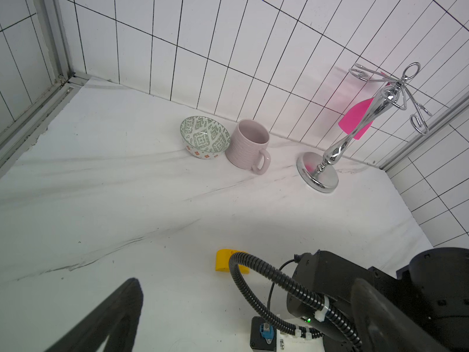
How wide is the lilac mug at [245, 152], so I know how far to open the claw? About 0.092 m.
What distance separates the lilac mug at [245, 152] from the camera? 0.476 m, roughly.
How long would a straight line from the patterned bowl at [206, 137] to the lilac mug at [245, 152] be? Roughly 0.104 m in a straight line.
